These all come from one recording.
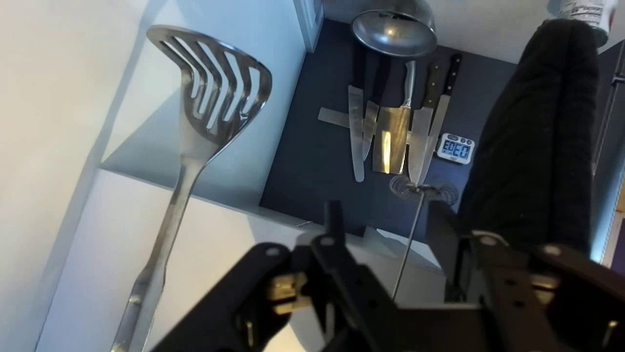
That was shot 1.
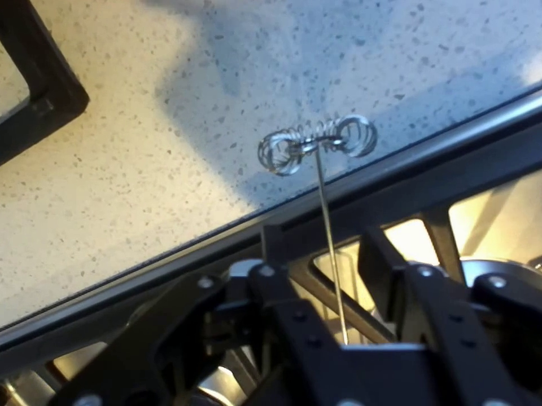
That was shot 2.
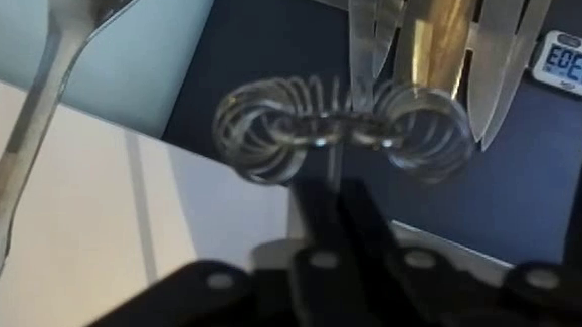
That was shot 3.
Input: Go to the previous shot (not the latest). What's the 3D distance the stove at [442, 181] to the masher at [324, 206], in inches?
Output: 2.1
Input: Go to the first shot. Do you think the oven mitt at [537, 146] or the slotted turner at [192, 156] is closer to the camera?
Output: oven mitt
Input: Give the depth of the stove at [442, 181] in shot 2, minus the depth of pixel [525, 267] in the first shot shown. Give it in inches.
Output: 3.0
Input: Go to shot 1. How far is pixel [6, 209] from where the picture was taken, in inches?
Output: 9.7
